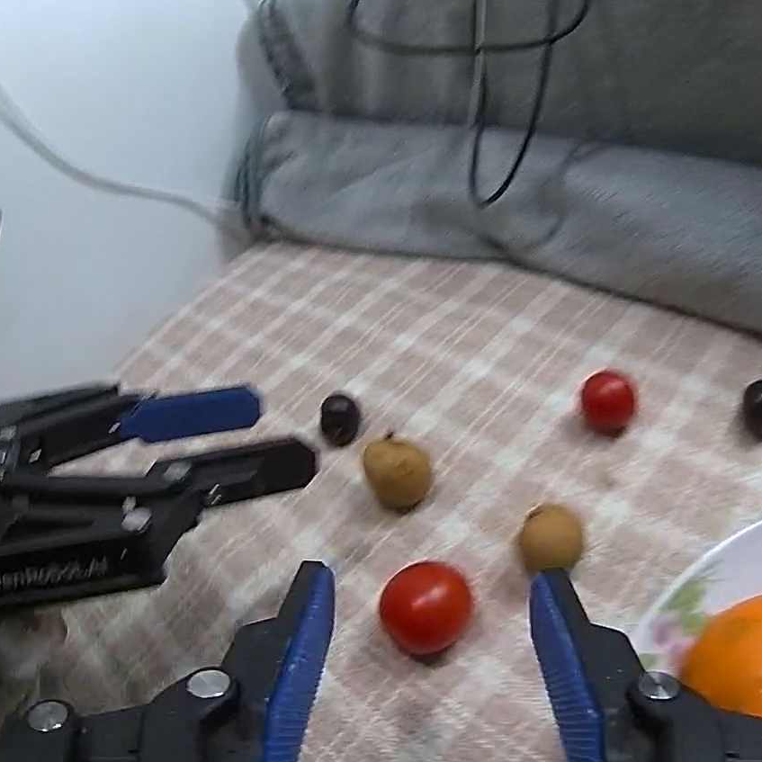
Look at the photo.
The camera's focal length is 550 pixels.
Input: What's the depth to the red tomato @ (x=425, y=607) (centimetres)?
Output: 17.2 cm.
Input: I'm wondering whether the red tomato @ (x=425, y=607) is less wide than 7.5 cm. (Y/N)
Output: Y.
